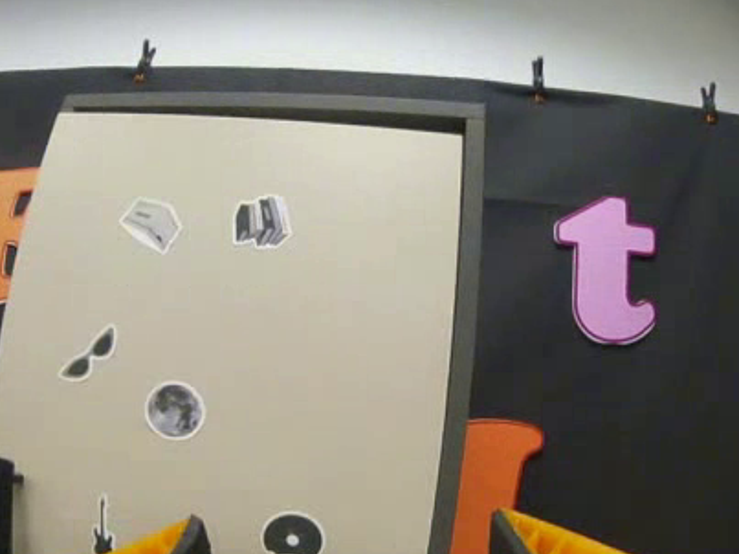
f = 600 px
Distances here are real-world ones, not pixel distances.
[request] Could you work out the distance between the spot at pixel [107, 85] and the spot at pixel [723, 499]?
[reply] About 1.541 metres apart.
[request] Can you measure the spot at pixel [499, 428] to the spot at pixel [15, 127]?
[reply] Approximately 1.121 metres.
[request] depth of the spot at pixel [499, 428]
[reply] 0.928 metres from the camera.
[request] In this picture, how far from the camera is the spot at pixel [11, 131]?
[reply] That's 0.987 metres.
[request] How much distance lies between the spot at pixel [512, 246] and the spot at pixel [11, 131], point to point?
[reply] Around 1.013 metres, point to point.
